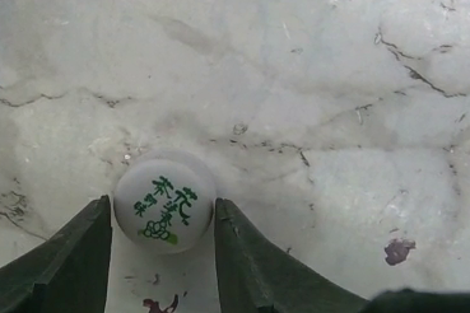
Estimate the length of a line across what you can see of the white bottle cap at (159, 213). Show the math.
True span ≈ 3.0 cm
Edge pixels: (146, 248), (183, 153)
Apparent span = √((183 − 146)² + (248 − 153)²) = 102 px
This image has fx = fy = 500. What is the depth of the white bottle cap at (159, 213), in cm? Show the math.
Depth = focal length × true span ÷ apparent span = 500 × 3.0 ÷ 102 = 14.7 cm
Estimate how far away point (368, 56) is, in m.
0.139
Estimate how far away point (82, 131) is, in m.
0.156
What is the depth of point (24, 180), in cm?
16.2
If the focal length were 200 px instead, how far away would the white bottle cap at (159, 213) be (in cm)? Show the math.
Depth = focal length × true span ÷ apparent span = 200 × 3.0 ÷ 102 = 5.9 cm
